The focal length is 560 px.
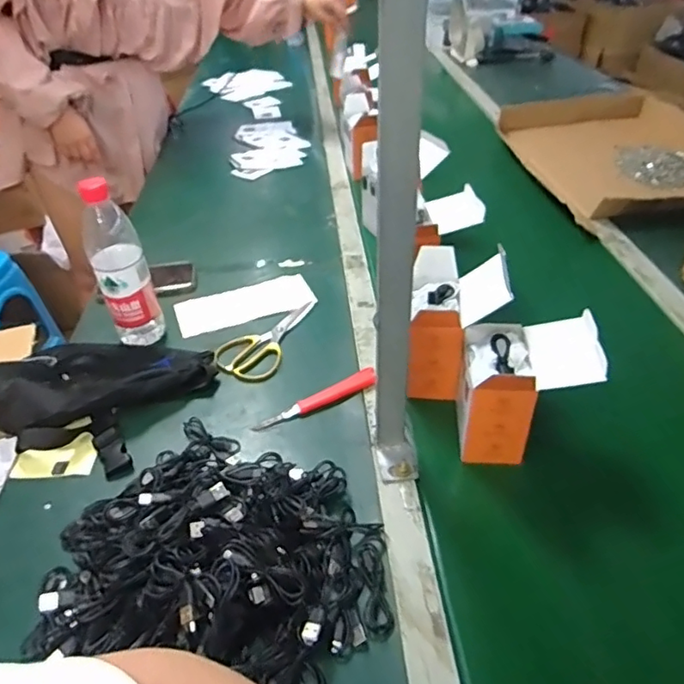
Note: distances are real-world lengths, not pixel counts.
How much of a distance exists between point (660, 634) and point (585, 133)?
3.714 ft

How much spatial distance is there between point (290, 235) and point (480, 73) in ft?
3.999

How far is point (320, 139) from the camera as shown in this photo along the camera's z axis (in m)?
1.373

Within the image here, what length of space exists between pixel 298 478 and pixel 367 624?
15.9 cm

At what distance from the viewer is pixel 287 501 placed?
52.6 cm

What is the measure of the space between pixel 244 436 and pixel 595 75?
169.6 centimetres

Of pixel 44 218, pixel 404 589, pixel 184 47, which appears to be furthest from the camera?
pixel 44 218

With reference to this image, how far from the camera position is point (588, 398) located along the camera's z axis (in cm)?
77.1

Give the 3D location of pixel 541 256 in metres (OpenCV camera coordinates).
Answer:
(0.345, -0.148, 0.977)

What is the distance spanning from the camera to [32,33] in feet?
3.673

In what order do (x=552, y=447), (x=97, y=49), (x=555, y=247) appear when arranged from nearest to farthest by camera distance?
1. (x=552, y=447)
2. (x=555, y=247)
3. (x=97, y=49)

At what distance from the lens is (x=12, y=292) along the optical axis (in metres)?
1.594

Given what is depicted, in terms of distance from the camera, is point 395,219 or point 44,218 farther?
point 44,218

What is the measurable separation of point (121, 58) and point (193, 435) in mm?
997

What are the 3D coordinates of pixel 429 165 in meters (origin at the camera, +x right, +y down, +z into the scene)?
(0.142, -0.287, 0.919)

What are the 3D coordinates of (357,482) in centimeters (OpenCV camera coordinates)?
(1.7, 14.6, 58.7)

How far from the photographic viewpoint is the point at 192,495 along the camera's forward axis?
1.639ft

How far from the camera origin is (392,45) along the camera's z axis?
0.390 m

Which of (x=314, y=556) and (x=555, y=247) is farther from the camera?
(x=555, y=247)

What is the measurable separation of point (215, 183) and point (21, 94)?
408mm

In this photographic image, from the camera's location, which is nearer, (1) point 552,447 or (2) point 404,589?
(2) point 404,589

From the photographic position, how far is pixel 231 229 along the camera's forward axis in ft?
3.401

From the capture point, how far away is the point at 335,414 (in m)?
0.661
